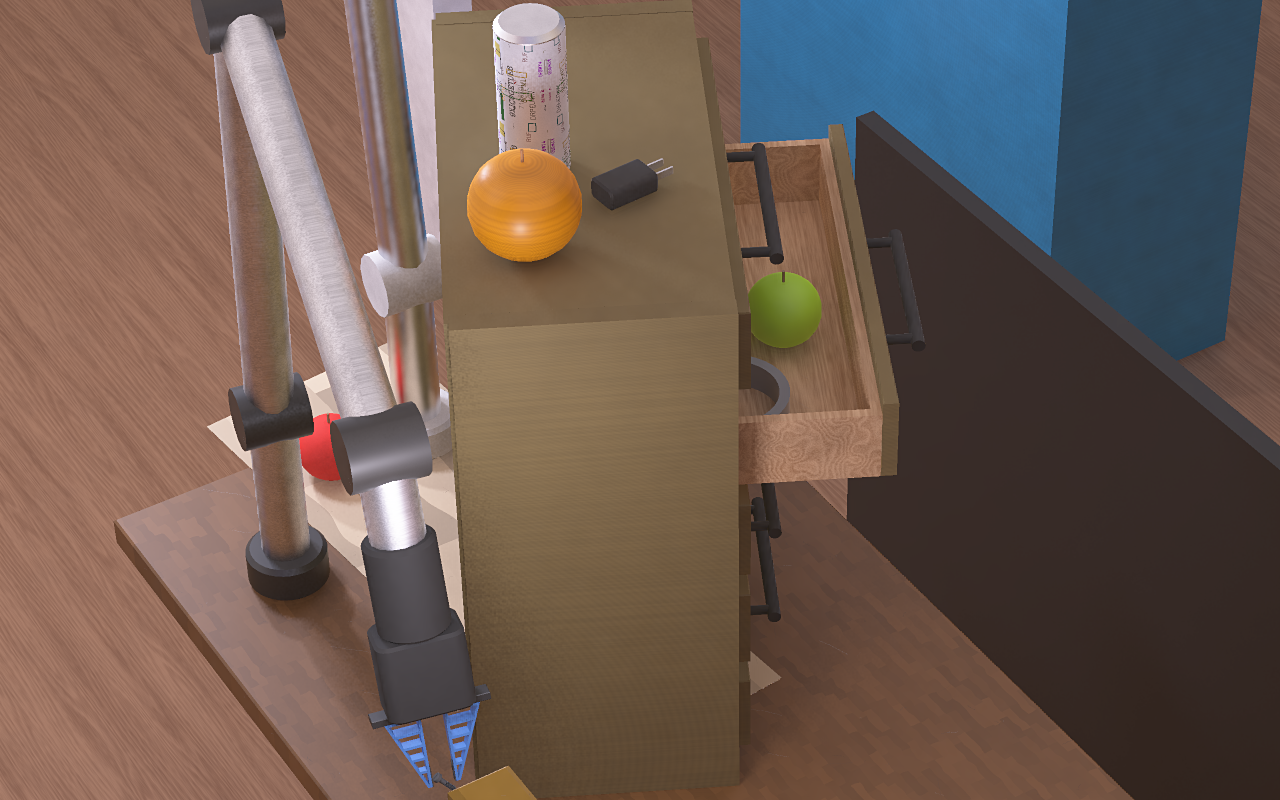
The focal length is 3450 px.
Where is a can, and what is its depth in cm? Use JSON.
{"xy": [532, 80], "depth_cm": 252.2}
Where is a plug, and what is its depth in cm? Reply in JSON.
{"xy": [628, 183], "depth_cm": 255.8}
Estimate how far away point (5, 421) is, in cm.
419.8
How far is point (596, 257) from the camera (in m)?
2.517
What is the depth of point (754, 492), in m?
3.041
